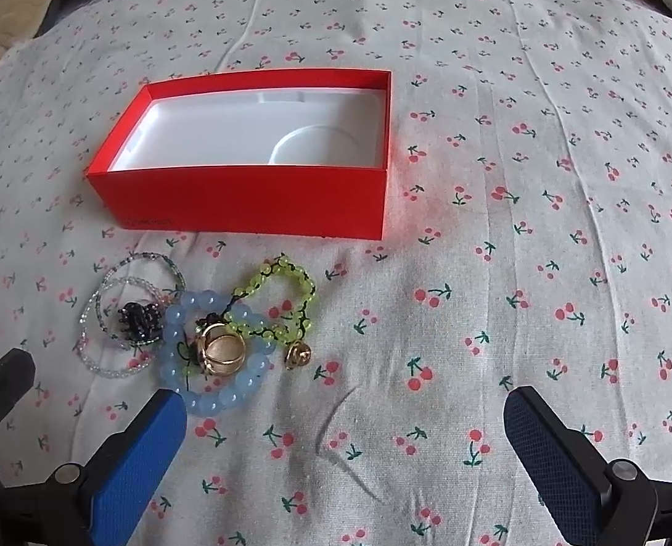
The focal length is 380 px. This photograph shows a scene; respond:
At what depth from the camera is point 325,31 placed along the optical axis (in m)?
0.33

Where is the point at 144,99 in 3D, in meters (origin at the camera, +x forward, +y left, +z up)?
(0.231, 0.140, 0.127)

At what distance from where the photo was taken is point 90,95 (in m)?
0.32

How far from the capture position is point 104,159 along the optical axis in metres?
0.20

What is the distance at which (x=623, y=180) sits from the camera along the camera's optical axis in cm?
22.4

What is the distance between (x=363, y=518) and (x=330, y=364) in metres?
0.08

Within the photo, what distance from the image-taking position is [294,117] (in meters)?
0.22

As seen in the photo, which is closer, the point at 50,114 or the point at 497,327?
the point at 497,327

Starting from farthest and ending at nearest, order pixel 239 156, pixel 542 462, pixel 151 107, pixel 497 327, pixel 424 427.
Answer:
pixel 151 107, pixel 239 156, pixel 497 327, pixel 424 427, pixel 542 462

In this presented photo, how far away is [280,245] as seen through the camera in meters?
0.22

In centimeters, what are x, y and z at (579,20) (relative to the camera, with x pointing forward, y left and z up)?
(31.5, -29.3, 31.2)

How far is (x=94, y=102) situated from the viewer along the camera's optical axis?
0.31m

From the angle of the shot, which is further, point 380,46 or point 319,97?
point 380,46

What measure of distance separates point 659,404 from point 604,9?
476 millimetres

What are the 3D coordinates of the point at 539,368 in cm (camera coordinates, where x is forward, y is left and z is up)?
(17.1, -10.4, -4.8)

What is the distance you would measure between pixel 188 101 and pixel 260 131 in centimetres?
6.9

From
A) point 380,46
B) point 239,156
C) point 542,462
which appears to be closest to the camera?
point 542,462

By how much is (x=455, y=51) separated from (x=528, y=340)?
282mm

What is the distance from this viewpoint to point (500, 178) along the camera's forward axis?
23.0cm

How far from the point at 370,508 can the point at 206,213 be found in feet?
0.58

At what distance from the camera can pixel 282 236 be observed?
221mm

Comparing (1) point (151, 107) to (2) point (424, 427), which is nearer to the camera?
(2) point (424, 427)

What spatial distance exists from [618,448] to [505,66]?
32.8cm
